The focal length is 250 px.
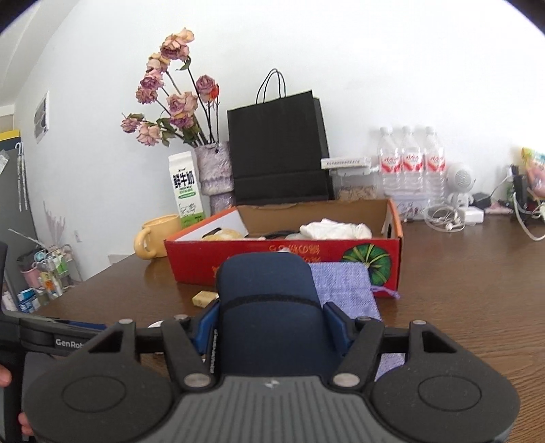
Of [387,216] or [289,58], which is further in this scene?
[289,58]

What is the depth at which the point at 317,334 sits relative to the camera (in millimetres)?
109

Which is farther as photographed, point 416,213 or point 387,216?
point 416,213

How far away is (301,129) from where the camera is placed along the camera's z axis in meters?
0.559

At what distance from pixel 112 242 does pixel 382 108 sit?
1341 millimetres

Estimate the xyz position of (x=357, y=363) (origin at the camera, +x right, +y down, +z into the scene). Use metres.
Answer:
(0.024, 0.033, 0.064)

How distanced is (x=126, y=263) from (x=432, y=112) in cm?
86.3

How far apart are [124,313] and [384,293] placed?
13.32 inches

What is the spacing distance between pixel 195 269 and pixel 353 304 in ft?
0.737

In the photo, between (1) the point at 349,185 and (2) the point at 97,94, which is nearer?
(1) the point at 349,185

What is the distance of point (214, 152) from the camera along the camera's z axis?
65.2 centimetres

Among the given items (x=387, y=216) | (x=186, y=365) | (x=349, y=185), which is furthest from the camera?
(x=349, y=185)

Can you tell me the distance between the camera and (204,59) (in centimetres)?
67.2

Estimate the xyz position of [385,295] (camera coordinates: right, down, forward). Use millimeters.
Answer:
(125, 55, 259)

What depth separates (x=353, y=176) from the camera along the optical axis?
0.564m

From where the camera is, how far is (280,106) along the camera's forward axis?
1.852ft

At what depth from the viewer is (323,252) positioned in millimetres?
266

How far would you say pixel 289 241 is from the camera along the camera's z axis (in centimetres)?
27.6

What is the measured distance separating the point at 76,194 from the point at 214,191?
1.151 metres

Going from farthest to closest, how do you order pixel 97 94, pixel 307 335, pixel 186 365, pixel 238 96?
pixel 97 94 → pixel 238 96 → pixel 307 335 → pixel 186 365

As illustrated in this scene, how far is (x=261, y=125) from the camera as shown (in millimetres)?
599

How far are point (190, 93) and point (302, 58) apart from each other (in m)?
0.335

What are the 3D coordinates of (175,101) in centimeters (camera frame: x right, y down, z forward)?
(-24.5, -36.5, 53.1)
